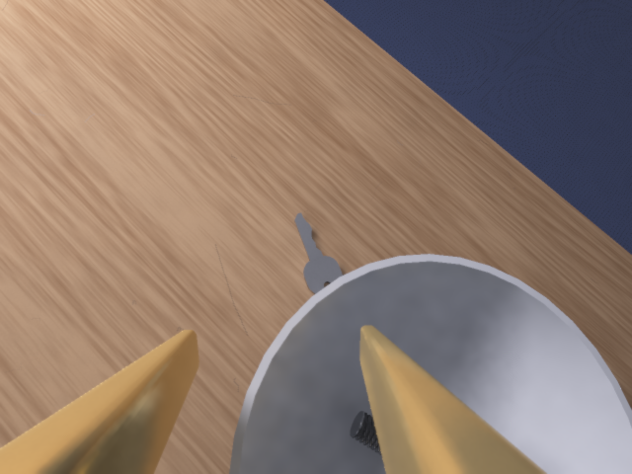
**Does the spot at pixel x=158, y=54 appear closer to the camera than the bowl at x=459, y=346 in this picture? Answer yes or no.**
no

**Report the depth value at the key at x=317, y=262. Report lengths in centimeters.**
I'd estimate 19 centimeters.

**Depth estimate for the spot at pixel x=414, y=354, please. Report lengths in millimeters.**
I'd estimate 176 millimeters.

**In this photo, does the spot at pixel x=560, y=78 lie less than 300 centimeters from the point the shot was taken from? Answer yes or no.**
yes

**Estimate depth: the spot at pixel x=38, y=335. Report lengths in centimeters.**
Estimated at 16 centimeters.

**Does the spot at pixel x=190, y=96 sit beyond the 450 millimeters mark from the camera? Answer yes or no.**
no

